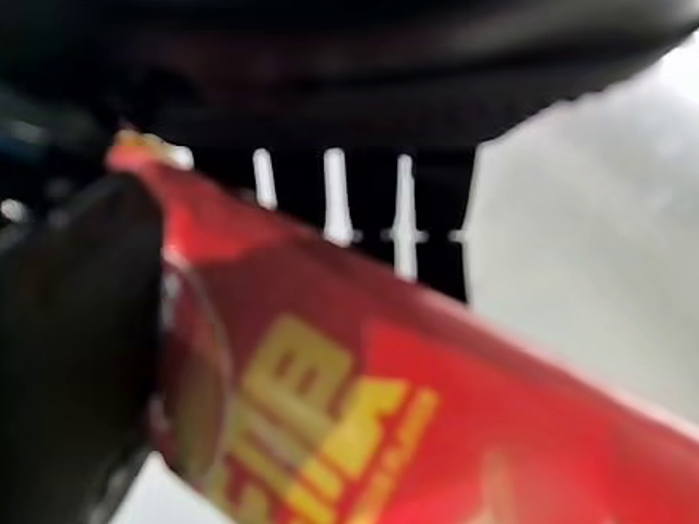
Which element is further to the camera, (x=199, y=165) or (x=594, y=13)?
(x=199, y=165)

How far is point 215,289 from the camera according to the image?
90 mm

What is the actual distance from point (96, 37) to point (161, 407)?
0.209ft

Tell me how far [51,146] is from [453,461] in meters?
0.076

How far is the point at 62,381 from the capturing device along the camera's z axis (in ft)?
0.237

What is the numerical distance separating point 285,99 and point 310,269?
34mm

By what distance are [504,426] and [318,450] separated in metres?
0.031

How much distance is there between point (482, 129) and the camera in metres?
0.072

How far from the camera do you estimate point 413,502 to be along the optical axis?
0.254ft

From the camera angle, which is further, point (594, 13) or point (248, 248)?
point (248, 248)

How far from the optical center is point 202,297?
0.090 m

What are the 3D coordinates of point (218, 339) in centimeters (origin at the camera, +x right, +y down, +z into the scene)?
(-2.4, 1.4, 8.9)

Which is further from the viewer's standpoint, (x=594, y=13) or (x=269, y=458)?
(x=269, y=458)

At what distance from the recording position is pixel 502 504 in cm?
7.7

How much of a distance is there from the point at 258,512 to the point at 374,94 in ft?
0.230

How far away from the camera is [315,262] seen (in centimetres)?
8.9

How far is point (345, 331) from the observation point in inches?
3.36

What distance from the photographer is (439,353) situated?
84 millimetres

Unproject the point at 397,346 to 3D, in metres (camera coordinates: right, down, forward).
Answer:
(0.009, 0.015, 0.084)

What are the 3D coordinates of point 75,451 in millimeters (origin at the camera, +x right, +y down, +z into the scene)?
(-43, 30, 79)

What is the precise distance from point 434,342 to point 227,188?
5.0cm
